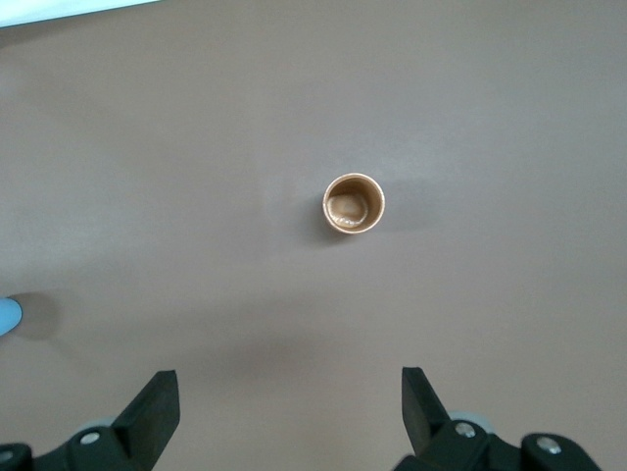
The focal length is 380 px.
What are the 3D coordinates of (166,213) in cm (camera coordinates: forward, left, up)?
(62.3, 24.7, 3.9)

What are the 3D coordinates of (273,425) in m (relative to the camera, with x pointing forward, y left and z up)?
(0.634, 0.071, -0.316)

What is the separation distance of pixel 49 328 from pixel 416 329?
0.617 m

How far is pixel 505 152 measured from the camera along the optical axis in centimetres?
60.6

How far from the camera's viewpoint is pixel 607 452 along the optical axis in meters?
0.623

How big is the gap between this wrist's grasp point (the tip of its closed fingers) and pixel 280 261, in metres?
0.461

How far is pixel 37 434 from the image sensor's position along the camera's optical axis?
644 millimetres

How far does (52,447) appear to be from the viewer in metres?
0.644

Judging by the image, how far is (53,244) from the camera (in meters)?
0.629

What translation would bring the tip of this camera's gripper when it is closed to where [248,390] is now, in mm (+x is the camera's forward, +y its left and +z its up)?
(468, 102, -196)

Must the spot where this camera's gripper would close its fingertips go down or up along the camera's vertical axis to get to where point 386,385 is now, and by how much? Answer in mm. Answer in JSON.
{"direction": "down", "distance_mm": 186}

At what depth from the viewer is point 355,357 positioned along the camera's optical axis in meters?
0.626

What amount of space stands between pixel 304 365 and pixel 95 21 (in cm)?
66.0

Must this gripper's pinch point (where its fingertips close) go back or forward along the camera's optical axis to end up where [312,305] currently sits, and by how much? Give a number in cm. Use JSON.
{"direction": "forward", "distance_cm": 46.0}

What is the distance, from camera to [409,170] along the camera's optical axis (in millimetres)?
611

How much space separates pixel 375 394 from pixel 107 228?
0.525 m

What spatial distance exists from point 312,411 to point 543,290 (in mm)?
429

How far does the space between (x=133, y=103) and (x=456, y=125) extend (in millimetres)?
525

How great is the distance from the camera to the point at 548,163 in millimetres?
605

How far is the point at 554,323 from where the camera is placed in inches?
24.24

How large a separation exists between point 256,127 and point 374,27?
9.73 inches

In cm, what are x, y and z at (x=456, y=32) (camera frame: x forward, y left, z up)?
(60.0, -22.4, 32.6)
